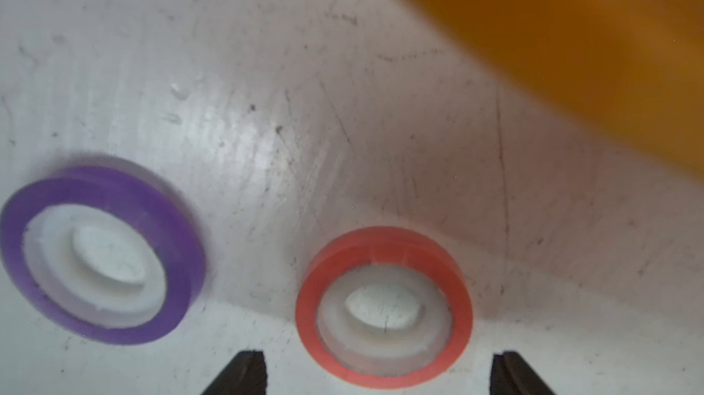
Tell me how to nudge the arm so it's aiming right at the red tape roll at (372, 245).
0.005 metres left, 0.029 metres up
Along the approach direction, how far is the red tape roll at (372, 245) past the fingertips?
0.015 metres
